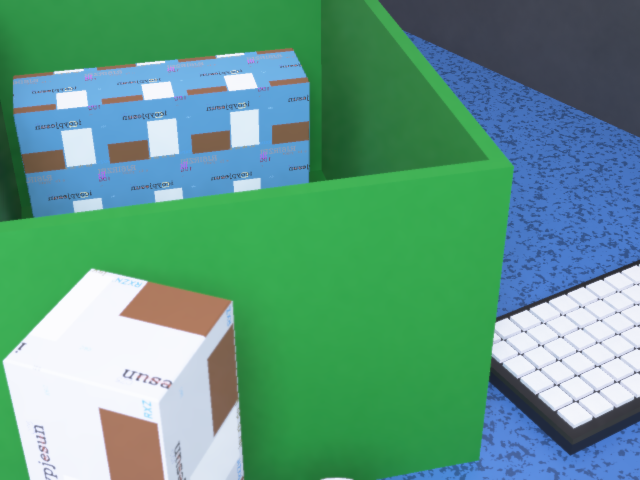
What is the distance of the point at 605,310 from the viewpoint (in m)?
0.765

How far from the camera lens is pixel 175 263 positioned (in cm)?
52.1

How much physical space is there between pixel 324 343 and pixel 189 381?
162 millimetres

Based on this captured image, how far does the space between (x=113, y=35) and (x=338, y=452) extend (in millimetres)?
421

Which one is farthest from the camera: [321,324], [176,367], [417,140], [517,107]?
[517,107]

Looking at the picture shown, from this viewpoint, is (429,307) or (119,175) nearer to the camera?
(429,307)

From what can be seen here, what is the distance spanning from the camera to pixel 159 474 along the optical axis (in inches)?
16.56

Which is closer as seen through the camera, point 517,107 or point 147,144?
point 147,144

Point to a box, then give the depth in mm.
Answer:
(162, 130), 772 mm

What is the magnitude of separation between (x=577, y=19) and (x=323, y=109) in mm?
306

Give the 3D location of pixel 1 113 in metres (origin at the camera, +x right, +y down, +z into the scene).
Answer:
(-0.268, -0.106, 0.852)

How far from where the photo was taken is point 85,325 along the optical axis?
0.436m

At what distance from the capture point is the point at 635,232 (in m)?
0.885

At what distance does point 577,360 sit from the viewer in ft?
2.354

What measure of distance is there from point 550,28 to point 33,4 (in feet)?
1.779

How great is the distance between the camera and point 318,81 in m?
0.920

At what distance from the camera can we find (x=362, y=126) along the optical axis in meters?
0.799

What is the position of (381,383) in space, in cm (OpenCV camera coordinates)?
(3.7, 8.5, 60.2)
